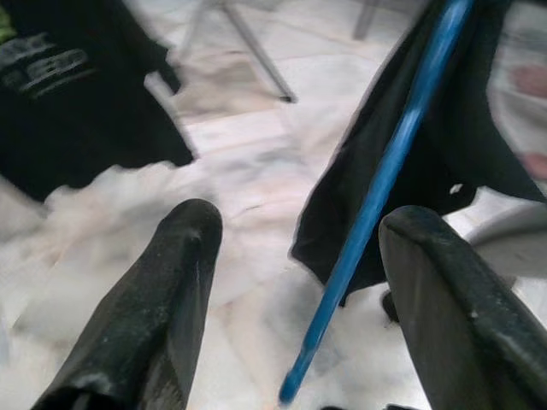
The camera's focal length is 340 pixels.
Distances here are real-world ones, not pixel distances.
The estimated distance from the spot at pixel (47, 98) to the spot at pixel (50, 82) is 33 mm.
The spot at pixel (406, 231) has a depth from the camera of 83 mm.
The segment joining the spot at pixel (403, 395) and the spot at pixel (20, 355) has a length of 842 mm.
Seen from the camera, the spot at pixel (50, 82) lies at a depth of 505 mm.
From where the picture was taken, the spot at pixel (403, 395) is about 704 mm away.
